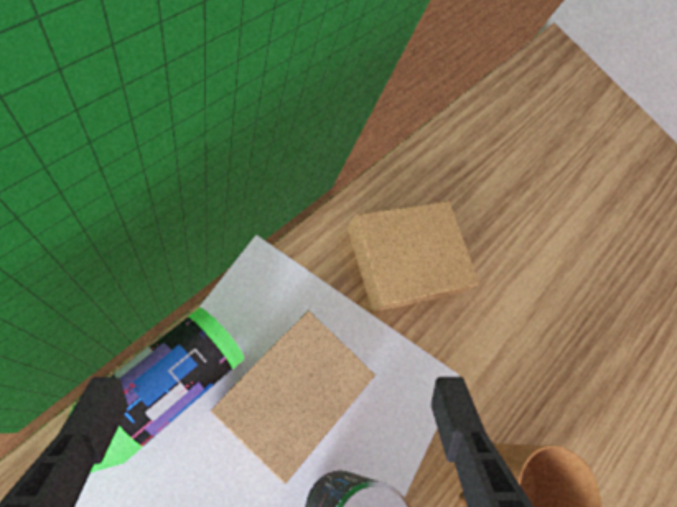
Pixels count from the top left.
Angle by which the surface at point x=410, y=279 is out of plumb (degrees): 90
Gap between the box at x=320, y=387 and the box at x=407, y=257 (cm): 7
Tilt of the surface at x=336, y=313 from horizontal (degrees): 0
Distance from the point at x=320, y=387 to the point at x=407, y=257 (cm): 19
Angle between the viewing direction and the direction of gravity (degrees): 27
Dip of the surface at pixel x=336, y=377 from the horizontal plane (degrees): 0
